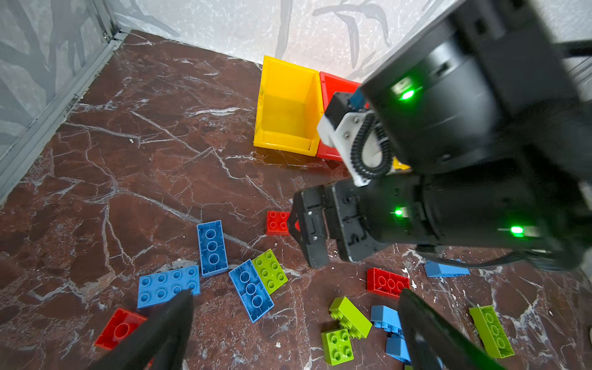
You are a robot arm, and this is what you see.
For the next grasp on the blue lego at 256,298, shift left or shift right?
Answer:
Easy: left.
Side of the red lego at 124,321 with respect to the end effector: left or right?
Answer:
left
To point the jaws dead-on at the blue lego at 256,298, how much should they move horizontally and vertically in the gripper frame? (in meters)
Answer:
Go 0.048 m left and 0.155 m down.
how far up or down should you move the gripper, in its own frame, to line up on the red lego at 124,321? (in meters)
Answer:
It's 0.134 m down.
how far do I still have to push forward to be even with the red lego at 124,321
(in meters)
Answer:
Around 0.077 m forward.
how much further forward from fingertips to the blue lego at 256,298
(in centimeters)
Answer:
Around 11.6 cm forward.
